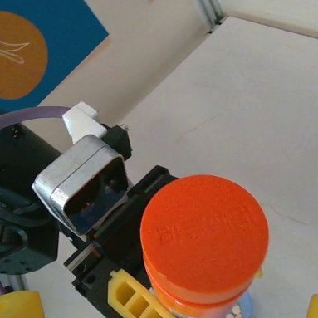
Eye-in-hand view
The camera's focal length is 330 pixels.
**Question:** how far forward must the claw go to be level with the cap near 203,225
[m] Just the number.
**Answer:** 0.035

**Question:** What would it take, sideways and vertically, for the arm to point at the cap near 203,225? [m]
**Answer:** right: 0.011 and up: 0.006

